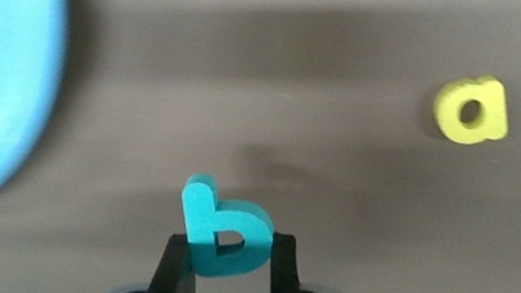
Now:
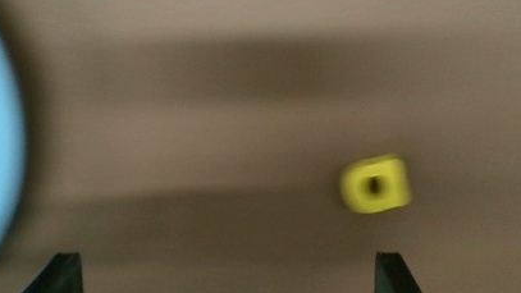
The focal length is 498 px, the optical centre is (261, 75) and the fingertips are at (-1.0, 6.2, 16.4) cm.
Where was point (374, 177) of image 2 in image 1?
[473, 100]
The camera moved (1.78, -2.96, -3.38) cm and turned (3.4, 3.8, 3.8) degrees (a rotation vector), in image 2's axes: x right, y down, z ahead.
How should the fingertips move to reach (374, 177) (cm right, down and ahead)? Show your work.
Same point in image 1: (473, 100)
Lens distortion: small
Corrected for the turn = (473, 100) rotated by (-3.4, -3.8, -3.8) degrees = (438, 116)
Shift in x = 438 - 374 = 64 px
Pixels from centre = 438 - 261 = 177 px
Depth = (focal length * move right - pixels from centre * move ahead) / shift = (498 * 1.78 - 177 * (-3.38)) / 64 = (886.44 - (-598.26)) / 64 = 1484.7 / 64 = 23.2 cm
Right of the camera = (x - centre x) * depth / focal length = (374 - 261) * 23.2 / 498 = 5.3 cm
Down from the camera = (y - centre y) * depth / focal length = (177 - 75) * 23.2 / 498 = 4.8 cm
Offset = (right, down, depth) - fingertips = (5.3, 4.8, 23.2) - (-1.0, 6.2, 16.4) = (6.3, -1.4, 6.8) cm
If I closed now, would that point be between the fingertips? no
